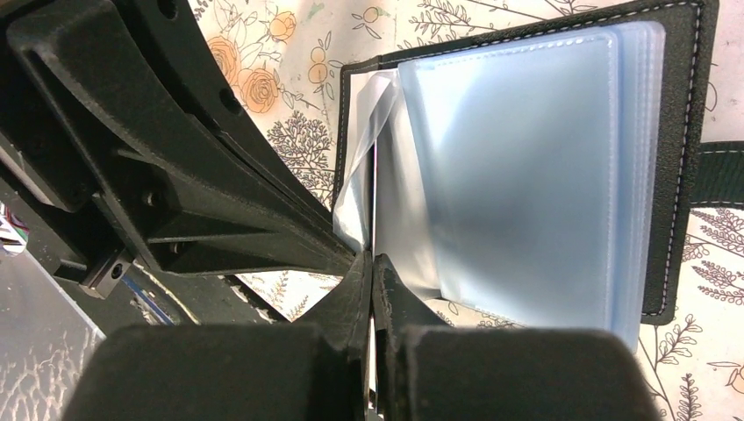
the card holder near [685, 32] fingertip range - 13.8 centimetres
